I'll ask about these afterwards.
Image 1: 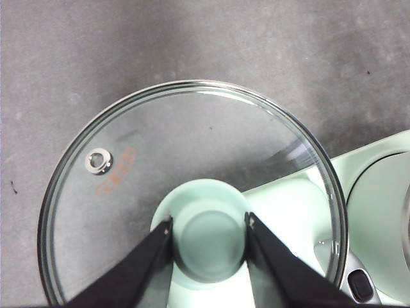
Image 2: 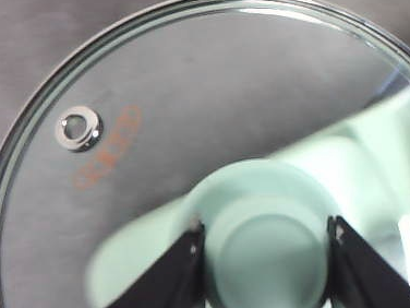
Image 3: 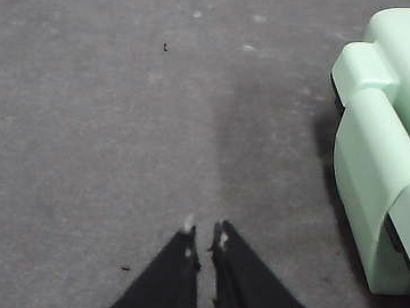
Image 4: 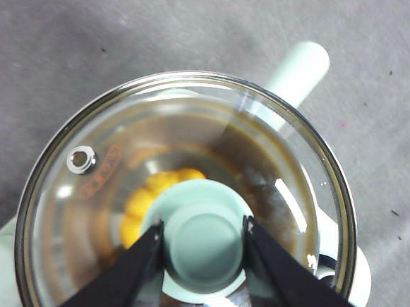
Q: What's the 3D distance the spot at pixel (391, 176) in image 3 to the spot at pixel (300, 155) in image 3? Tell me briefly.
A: About 119 mm.
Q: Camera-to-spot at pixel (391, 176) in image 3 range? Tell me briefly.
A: The depth is 222 mm.
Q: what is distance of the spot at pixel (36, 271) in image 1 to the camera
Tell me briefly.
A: Roughly 318 mm.
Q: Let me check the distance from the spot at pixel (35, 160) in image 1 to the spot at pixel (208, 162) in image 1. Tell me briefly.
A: I get 197 mm.
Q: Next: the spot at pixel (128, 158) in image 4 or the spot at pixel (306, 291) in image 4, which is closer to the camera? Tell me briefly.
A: Closer: the spot at pixel (306, 291) in image 4
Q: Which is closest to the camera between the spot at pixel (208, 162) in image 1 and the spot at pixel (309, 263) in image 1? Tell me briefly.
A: the spot at pixel (309, 263) in image 1
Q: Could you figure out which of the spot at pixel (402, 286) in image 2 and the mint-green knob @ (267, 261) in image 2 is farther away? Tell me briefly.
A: I'd go with the mint-green knob @ (267, 261) in image 2.
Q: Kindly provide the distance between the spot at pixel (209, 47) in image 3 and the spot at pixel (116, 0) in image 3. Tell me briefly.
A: Roughly 135 mm.
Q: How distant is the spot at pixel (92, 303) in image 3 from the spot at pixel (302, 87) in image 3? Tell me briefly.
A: The distance is about 244 mm.
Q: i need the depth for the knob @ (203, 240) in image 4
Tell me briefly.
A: The camera is 104 mm from the knob @ (203, 240) in image 4.
